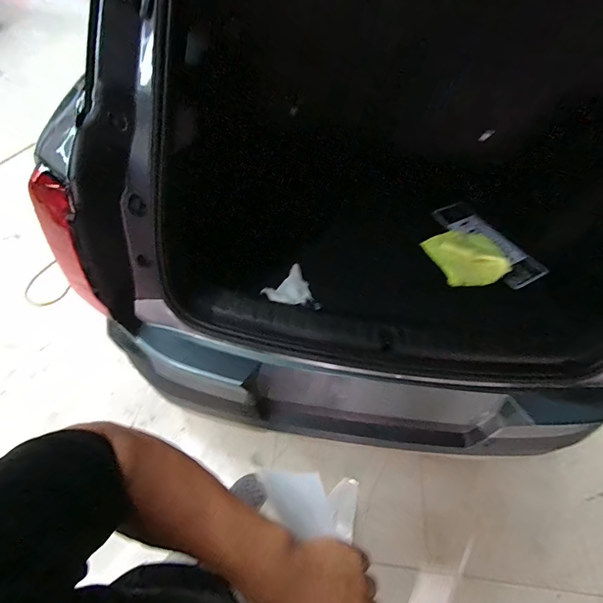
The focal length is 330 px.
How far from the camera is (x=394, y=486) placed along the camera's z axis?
1249 millimetres

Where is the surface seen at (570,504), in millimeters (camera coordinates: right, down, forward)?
(1068, 805, 1307)

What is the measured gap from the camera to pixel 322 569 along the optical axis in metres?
0.30

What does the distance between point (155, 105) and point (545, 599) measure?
1.75 m

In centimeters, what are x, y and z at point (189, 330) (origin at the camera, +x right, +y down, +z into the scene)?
(-28.9, 7.4, 84.9)

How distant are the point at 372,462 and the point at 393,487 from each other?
11.4cm

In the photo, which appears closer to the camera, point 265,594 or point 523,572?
point 265,594

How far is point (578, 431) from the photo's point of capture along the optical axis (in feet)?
2.79

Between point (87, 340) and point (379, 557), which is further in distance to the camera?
point (87, 340)

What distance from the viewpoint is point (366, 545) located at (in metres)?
1.17

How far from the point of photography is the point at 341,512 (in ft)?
3.97

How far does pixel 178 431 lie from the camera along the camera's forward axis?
1363mm

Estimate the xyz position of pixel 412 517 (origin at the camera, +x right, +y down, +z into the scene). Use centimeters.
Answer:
(41.5, 80.8, 123.3)

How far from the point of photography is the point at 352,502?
1219mm

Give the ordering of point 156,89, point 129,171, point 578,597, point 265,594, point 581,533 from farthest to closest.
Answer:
1. point 581,533
2. point 578,597
3. point 129,171
4. point 156,89
5. point 265,594

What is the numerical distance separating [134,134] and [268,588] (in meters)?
0.69

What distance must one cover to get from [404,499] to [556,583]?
1.686ft

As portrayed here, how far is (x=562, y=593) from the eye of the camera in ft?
3.54

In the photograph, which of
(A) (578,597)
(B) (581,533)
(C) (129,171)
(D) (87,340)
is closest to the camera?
(C) (129,171)

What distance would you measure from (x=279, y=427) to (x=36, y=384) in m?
1.31

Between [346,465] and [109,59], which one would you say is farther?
[346,465]

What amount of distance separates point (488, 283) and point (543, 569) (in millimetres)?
1005

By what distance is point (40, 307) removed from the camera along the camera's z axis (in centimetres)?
172.9
